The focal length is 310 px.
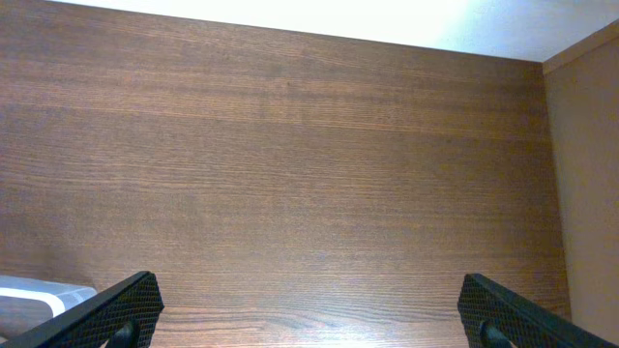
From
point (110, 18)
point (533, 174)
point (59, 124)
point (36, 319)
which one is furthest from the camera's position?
point (533, 174)

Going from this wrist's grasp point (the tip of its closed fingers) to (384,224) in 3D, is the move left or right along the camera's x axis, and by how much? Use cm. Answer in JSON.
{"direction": "right", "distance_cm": 11.2}

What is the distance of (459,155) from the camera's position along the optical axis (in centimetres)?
49.3

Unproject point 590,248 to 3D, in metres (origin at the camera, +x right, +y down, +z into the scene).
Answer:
(0.431, 0.115, 0.472)

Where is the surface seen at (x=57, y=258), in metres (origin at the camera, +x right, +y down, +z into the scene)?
(-0.297, 0.102, 0.370)

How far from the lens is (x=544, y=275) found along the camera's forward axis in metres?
0.483

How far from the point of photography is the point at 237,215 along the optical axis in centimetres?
41.6

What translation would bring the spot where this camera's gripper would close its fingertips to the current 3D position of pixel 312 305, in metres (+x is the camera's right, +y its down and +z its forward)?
(0.008, 0.140, 0.318)

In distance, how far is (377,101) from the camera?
0.483 metres

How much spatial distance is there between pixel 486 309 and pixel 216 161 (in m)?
0.385

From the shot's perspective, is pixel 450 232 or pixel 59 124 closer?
pixel 59 124

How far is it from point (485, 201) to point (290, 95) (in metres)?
0.342

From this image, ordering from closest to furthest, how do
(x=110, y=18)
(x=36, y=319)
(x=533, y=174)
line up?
(x=36, y=319)
(x=110, y=18)
(x=533, y=174)

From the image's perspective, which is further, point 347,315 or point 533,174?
point 533,174

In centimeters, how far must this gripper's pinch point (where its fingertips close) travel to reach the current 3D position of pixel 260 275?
33.4

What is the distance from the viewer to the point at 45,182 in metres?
0.382

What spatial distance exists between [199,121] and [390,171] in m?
0.282

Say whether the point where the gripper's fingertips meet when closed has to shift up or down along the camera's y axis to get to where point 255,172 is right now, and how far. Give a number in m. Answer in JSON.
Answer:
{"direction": "up", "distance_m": 0.035}

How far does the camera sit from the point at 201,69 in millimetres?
442

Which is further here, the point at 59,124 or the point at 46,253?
the point at 59,124

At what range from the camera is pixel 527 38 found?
48.8 cm

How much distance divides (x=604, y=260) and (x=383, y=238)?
12.95 inches

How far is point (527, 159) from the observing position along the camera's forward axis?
514mm

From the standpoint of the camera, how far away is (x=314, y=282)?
0.418m

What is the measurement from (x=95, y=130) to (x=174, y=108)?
0.102m

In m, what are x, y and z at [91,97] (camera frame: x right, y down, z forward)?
(-0.283, -0.100, 0.409)

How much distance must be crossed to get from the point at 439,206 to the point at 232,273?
1.026ft
